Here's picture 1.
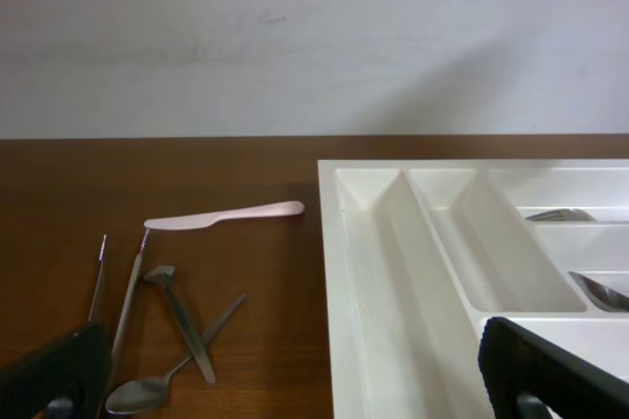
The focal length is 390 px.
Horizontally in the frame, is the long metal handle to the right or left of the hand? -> Left
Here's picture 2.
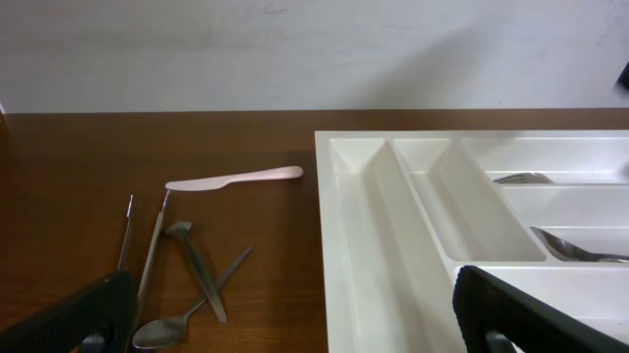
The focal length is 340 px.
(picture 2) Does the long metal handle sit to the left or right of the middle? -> Left
